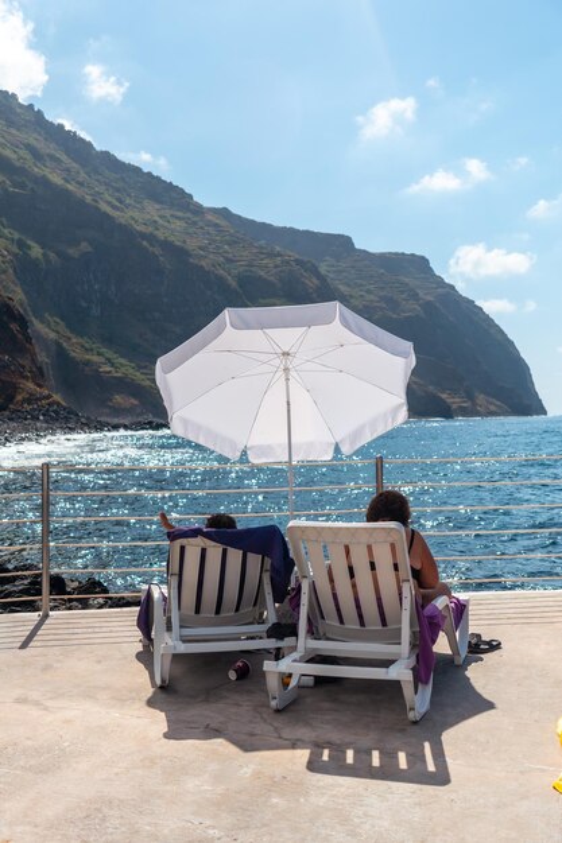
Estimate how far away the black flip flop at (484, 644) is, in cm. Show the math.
Edge pixels: (468, 643), (501, 646)
Real span ~ 23.1 cm
Span in the image = sqrt((501 - 468)**2 + (646 - 643)**2) = 33 px
Focal length ~ 790 px
Distance from the camera = focal length * real span / span in the image = 790 * 23.1 / 33 = 553.0 cm
